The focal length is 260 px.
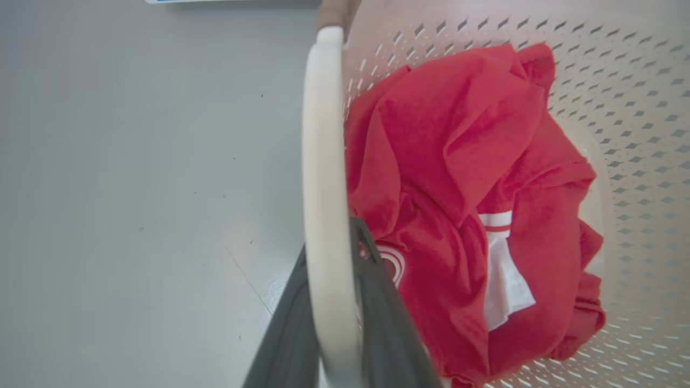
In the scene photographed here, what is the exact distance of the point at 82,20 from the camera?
0.216 metres

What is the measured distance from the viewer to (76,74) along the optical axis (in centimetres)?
21.1

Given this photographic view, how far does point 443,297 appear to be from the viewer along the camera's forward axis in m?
0.144

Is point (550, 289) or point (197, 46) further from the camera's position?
point (197, 46)

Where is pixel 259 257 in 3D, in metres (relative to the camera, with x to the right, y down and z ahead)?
(-0.070, 0.045, 0.219)

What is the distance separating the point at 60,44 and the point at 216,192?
0.620 ft

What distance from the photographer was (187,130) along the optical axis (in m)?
0.221

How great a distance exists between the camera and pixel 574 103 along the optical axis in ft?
0.703

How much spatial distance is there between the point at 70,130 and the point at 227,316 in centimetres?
20.1

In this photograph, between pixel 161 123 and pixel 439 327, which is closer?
pixel 439 327

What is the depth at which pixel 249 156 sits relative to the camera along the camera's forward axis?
22.7 cm

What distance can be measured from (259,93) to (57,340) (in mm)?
259

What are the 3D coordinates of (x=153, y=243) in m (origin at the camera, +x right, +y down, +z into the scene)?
(-0.154, 0.033, 0.209)

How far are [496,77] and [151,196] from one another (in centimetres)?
26.3

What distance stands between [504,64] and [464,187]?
0.276 feet

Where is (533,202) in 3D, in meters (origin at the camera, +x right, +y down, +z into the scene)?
(0.111, 0.000, 0.152)

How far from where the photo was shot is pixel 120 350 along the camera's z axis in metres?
0.198

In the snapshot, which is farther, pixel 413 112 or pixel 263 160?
pixel 263 160

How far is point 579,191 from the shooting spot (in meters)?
0.151

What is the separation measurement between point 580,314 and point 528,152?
0.358ft

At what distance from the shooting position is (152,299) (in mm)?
205
